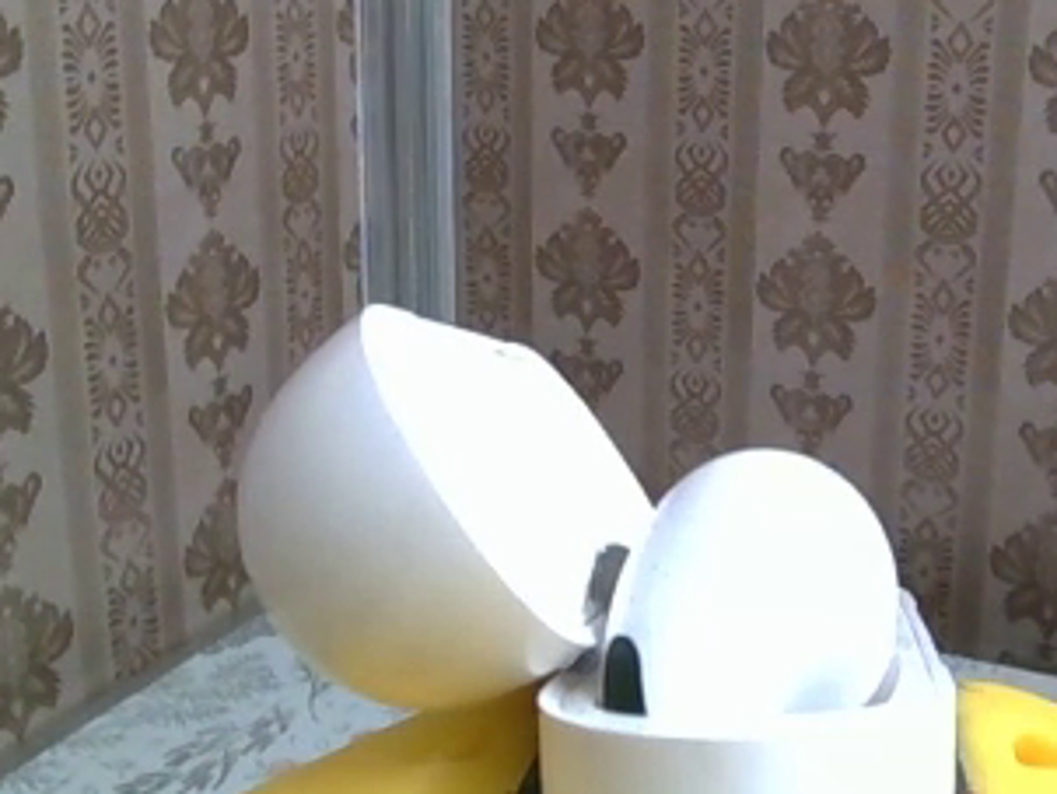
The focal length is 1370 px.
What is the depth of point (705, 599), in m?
0.07
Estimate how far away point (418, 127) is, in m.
0.81
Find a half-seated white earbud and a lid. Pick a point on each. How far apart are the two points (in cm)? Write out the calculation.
Half-seated white earbud: pixel (757, 606), depth ≈ 6.9 cm
Lid: pixel (439, 494), depth ≈ 6.5 cm
Gap across the image ≈ 1.6 cm
Depth gap = 6.9 − 6.5 = 0.4 cm
Distance = √(gap across the image² + depth gap²) = √(1.6² + 0.4²) = 1.6 cm
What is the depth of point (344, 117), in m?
0.79
